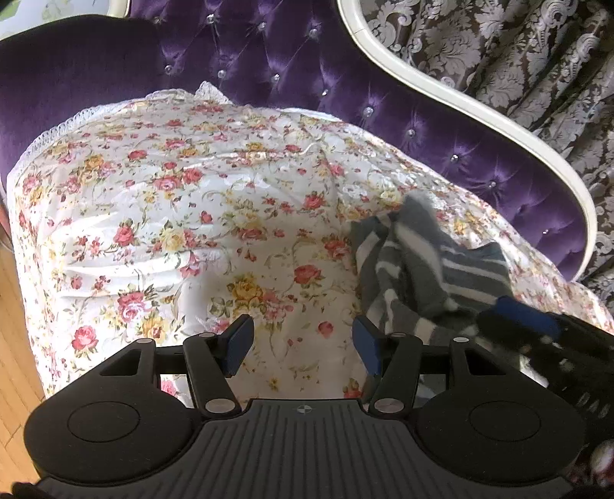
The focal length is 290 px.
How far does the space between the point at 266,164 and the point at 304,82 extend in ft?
0.857

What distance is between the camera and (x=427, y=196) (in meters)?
0.414

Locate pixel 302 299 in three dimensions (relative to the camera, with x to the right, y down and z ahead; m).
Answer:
(-0.001, 0.035, 0.234)

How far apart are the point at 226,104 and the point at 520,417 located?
0.545 meters

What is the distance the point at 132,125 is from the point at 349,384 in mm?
411

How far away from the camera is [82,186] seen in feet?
0.773

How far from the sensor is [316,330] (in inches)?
8.70

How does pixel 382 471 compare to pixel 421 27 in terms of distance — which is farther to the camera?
pixel 421 27

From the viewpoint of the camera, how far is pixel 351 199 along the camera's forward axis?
34.9cm

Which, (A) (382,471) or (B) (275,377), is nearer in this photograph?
(A) (382,471)

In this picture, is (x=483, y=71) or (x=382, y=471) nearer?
(x=382, y=471)

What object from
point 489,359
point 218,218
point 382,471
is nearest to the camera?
point 382,471

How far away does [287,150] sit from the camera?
1.239 feet

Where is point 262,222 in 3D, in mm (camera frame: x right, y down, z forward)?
(-40, -34, 278)

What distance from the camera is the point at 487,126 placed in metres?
0.424

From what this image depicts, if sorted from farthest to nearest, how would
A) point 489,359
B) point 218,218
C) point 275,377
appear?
1. point 218,218
2. point 275,377
3. point 489,359

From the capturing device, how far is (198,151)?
1.049ft

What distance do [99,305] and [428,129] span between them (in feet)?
1.835

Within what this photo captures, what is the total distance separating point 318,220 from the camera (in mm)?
295

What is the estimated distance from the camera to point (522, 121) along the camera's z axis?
1.321 feet

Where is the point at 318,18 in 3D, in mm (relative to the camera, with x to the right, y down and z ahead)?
(28, -438, 391)

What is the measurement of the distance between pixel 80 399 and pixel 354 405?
71 millimetres

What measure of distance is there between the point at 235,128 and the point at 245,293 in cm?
27.4
